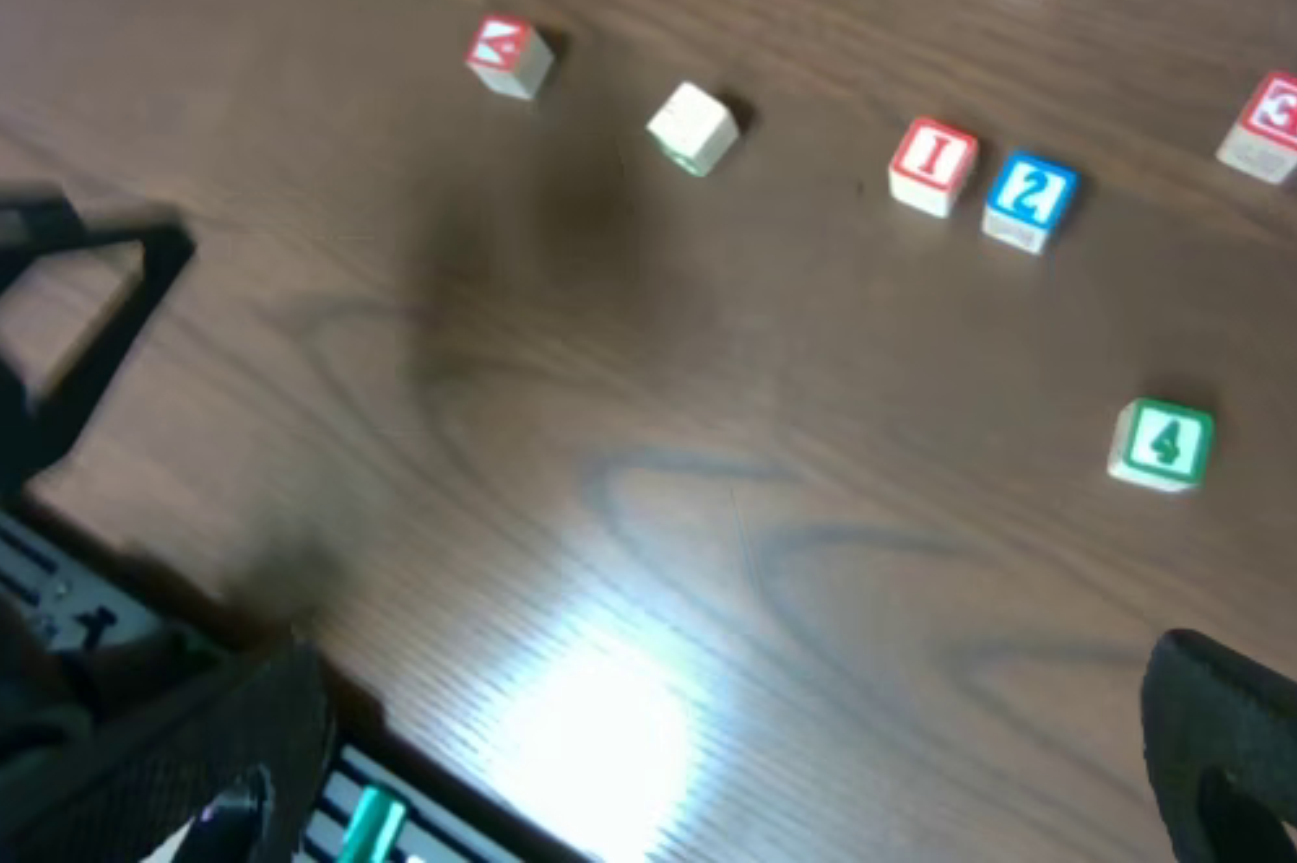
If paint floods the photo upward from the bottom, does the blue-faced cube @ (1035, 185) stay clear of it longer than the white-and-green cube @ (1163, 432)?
yes
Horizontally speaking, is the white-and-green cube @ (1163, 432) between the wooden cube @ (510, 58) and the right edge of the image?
yes
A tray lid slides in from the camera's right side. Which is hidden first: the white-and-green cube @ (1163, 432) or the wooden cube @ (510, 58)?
the white-and-green cube
